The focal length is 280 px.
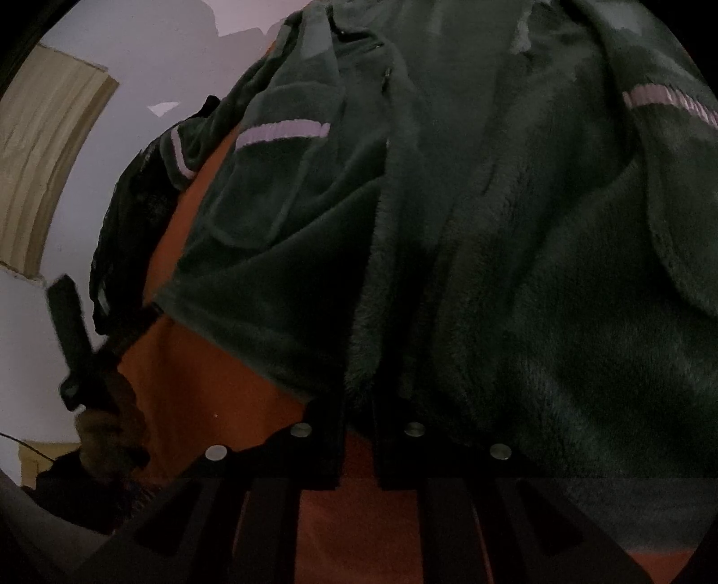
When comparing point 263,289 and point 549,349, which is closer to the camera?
point 549,349

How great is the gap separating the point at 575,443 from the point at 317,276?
147 millimetres

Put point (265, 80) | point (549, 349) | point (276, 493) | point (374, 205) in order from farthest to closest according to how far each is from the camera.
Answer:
1. point (265, 80)
2. point (374, 205)
3. point (549, 349)
4. point (276, 493)

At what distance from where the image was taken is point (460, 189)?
126mm

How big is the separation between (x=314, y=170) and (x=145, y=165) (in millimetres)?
514

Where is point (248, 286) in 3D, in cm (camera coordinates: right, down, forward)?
(-6.9, -0.9, 16.4)

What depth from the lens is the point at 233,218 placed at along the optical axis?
0.186 meters

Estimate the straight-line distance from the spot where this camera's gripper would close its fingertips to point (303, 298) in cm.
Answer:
5.5

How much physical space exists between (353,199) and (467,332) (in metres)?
0.090

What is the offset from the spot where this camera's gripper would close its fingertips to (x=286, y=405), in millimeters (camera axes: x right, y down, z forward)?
(-43, 25, 21)

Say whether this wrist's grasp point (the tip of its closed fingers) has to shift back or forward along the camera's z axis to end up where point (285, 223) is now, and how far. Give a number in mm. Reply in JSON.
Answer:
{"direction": "forward", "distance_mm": 32}

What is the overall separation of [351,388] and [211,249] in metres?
0.166

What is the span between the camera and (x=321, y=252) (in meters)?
0.145

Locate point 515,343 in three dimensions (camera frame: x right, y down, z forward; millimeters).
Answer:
(64, 18, 99)

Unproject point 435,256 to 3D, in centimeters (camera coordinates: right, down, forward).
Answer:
(3.6, -2.1, 12.5)

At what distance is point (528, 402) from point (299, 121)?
0.219 m

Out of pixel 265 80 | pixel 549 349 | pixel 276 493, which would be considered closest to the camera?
pixel 276 493

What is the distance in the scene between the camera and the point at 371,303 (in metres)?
0.119

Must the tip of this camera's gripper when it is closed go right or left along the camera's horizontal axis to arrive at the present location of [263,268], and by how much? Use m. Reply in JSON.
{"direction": "left", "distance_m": 0.058}

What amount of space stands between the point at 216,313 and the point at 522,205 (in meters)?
0.196

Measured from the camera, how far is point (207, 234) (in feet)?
0.677

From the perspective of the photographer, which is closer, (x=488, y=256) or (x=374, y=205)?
(x=488, y=256)

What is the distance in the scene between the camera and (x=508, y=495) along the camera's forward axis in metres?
0.051

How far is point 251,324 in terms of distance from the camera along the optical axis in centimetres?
16.4

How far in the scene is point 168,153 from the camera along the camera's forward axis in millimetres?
383

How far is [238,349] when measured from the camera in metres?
0.167

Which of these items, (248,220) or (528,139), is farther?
(248,220)
